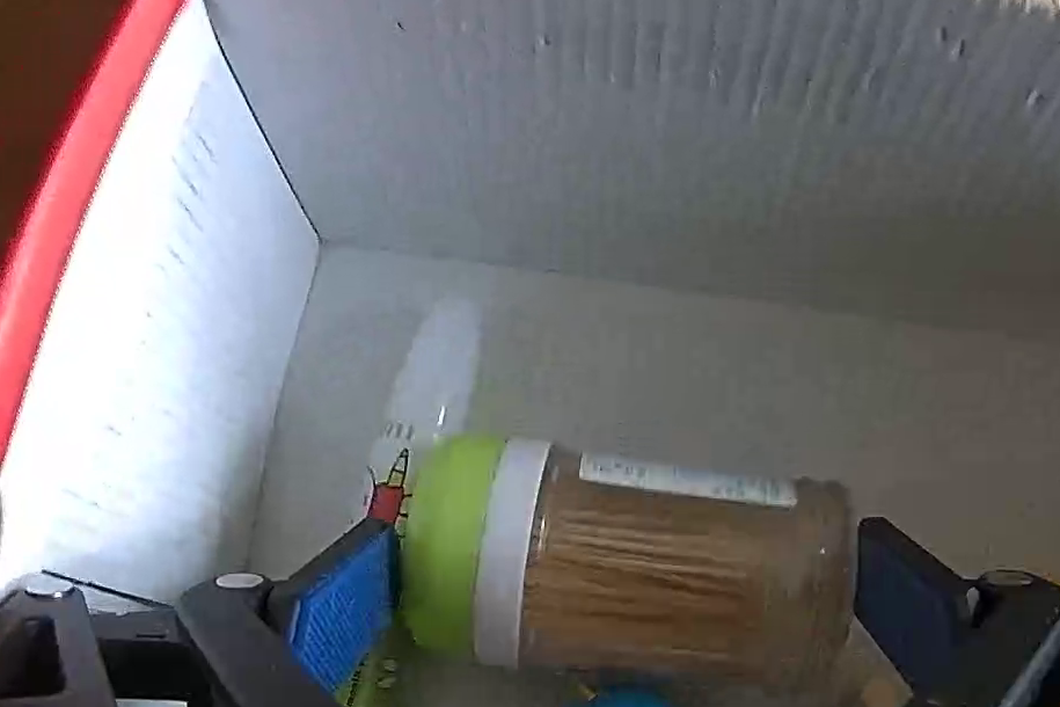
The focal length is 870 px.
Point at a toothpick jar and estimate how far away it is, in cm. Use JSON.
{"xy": [636, 556], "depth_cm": 12.3}
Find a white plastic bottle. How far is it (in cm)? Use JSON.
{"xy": [433, 377], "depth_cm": 20.5}
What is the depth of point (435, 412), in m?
0.20
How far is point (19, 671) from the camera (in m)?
0.07
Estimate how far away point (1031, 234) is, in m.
0.17
